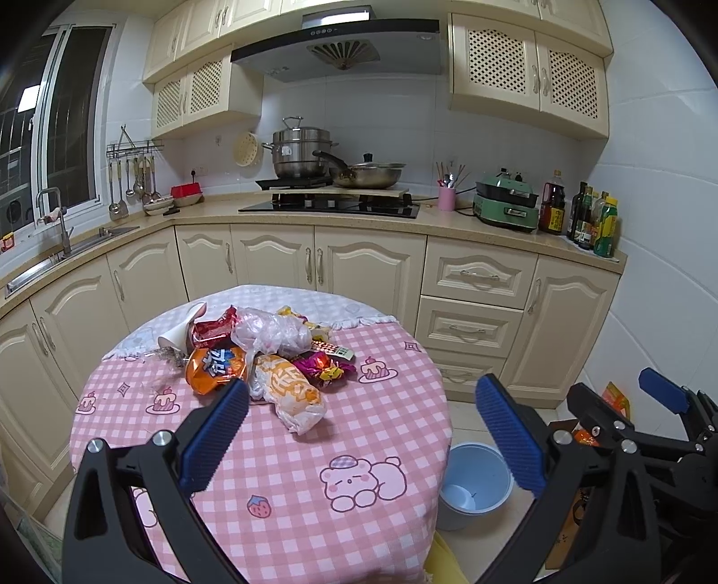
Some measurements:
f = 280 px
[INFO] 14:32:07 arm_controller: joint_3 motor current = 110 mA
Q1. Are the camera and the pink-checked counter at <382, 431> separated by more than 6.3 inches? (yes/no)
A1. yes

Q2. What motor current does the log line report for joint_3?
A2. The log line reports a motor current of 110 mA for joint_3.

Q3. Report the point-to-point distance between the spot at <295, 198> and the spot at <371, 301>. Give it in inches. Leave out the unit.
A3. 22.7

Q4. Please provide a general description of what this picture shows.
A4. The picture shows a kitchen with cream cabinets, a stove beneath a range hood, and a cloth-covered table holding a pile of wrappers and plastic bags, with black and blue gripper parts in the foreground.

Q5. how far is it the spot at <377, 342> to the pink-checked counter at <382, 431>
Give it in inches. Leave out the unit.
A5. 6.7

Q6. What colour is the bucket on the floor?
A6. Light blue

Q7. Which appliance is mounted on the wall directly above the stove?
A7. A range hood

